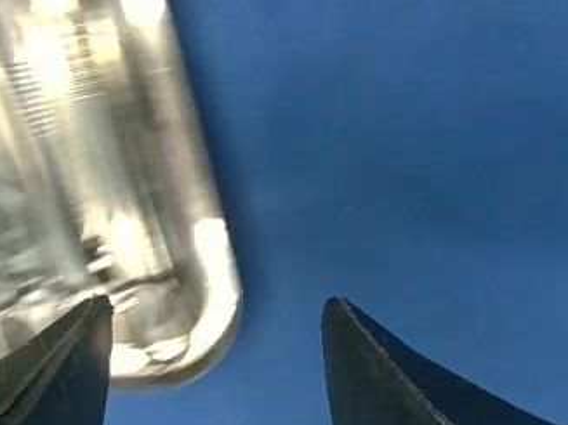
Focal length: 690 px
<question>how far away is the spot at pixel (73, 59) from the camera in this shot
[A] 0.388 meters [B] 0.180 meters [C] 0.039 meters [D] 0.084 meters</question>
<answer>[B]</answer>
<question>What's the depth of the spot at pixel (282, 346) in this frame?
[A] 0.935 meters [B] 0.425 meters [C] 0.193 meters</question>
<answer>[C]</answer>
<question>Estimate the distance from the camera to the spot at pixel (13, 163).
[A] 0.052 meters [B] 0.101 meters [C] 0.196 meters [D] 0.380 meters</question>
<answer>[C]</answer>
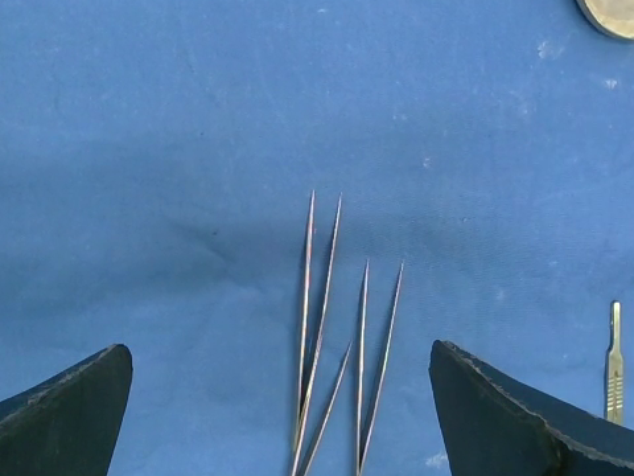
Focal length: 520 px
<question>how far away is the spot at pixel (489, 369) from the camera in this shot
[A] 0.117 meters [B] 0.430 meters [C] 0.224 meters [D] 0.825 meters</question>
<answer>[A]</answer>
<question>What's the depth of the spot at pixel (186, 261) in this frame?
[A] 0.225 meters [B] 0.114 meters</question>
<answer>[A]</answer>
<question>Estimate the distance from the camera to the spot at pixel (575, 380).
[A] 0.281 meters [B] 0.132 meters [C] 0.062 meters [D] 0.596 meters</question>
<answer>[A]</answer>
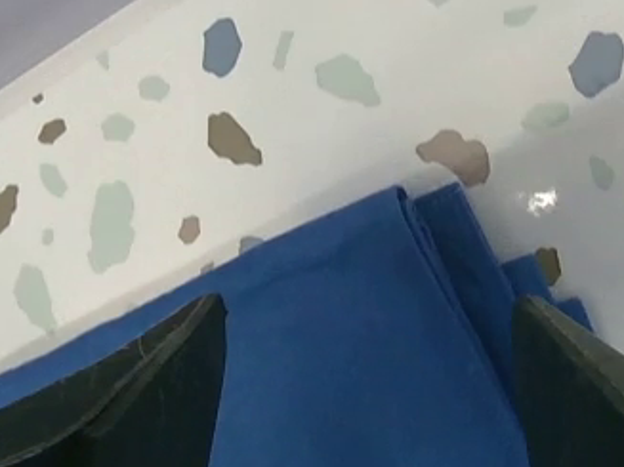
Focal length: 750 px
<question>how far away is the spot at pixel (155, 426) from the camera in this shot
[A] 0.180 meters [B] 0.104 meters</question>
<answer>[B]</answer>
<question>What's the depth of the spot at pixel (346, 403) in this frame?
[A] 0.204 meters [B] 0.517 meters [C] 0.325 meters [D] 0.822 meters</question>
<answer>[A]</answer>
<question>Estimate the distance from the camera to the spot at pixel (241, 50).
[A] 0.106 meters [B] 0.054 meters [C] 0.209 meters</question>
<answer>[C]</answer>
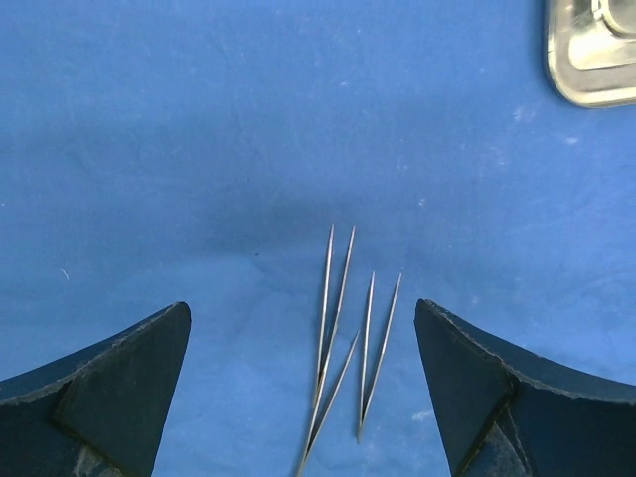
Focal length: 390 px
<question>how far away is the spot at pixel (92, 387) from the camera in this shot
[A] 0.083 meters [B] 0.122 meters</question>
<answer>[A]</answer>
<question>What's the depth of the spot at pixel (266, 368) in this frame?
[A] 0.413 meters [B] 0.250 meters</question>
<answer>[B]</answer>
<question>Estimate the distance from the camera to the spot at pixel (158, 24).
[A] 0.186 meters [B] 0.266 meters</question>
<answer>[A]</answer>
